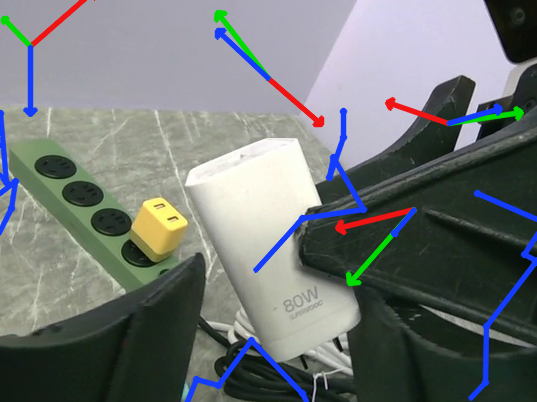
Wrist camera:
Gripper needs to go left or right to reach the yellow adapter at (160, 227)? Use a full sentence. In the photo, the yellow adapter at (160, 227) is found to the left of the gripper.
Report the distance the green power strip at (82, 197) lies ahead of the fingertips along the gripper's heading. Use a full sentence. The approach-axis offset between the TCP and the green power strip at (82, 197) is 16.4 cm.
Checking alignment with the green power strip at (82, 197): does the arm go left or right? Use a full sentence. The side of the gripper that the green power strip at (82, 197) is on is the left.
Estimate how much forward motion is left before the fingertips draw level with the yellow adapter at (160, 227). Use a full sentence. Projected onto the approach axis, the distance from the fingertips to the yellow adapter at (160, 227) comes to 11.7 cm.
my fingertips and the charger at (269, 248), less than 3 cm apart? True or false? false
